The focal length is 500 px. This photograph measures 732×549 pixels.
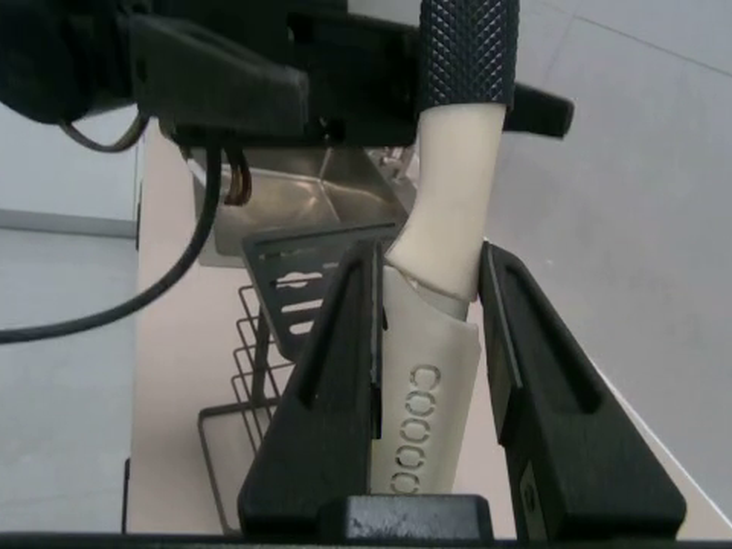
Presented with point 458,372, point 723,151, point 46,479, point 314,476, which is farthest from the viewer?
point 46,479

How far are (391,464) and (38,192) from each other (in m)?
1.804

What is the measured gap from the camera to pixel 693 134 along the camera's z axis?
0.565 metres

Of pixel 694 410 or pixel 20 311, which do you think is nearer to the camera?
pixel 694 410

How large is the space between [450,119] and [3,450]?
57.04 inches

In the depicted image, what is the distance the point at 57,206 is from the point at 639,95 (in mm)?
1666

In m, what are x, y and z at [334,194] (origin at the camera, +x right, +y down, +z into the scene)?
(-0.067, -0.178, 1.115)

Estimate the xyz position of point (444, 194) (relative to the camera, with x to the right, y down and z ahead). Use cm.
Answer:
(1.8, -1.8, 11.0)

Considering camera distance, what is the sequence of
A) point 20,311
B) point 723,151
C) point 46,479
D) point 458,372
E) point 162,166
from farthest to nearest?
point 20,311, point 46,479, point 162,166, point 723,151, point 458,372

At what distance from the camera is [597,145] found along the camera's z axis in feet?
2.260

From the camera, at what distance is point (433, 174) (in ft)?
0.363

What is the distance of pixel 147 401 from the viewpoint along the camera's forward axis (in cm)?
48.3

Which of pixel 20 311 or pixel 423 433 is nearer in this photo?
pixel 423 433

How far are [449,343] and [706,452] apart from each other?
1.938ft

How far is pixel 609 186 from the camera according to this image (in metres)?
0.668

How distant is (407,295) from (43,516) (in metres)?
1.301

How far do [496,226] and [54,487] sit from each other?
1115mm

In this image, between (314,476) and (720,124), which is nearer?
(314,476)

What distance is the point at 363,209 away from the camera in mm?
1022

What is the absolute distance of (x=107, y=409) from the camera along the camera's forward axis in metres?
1.326

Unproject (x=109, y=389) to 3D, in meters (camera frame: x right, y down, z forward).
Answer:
(-0.689, 0.311, 1.374)

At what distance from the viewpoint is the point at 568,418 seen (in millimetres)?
76

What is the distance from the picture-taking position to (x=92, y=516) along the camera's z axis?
110.3 centimetres
